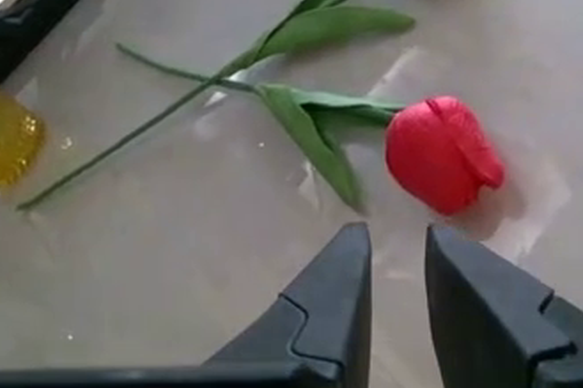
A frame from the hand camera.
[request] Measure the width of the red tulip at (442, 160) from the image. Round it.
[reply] 4 cm
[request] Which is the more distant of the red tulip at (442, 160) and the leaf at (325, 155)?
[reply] the leaf
